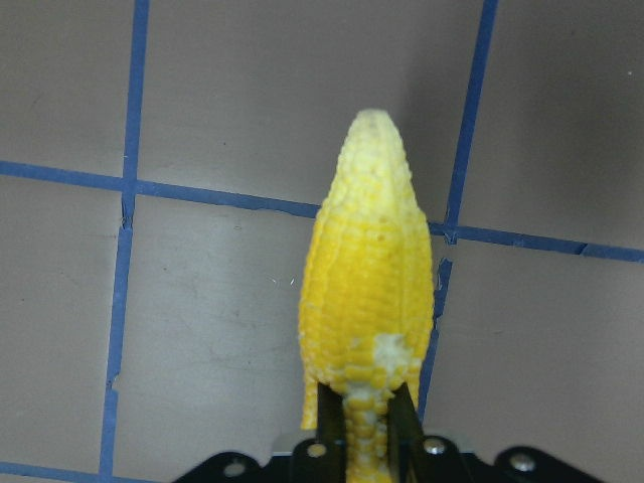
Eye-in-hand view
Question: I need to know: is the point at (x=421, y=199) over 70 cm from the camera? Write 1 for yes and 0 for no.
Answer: 0

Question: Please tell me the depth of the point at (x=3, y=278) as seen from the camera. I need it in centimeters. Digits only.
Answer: 35.0

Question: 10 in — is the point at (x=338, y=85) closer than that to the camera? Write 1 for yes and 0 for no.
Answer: 0

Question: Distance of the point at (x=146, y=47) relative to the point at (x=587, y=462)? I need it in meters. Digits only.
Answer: 0.470

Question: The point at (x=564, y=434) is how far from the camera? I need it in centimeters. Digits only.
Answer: 37.9

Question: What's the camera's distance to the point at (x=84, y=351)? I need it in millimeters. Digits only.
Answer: 360

